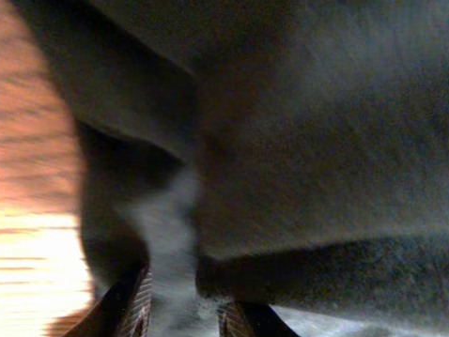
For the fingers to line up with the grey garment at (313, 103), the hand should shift 3.0 cm right.
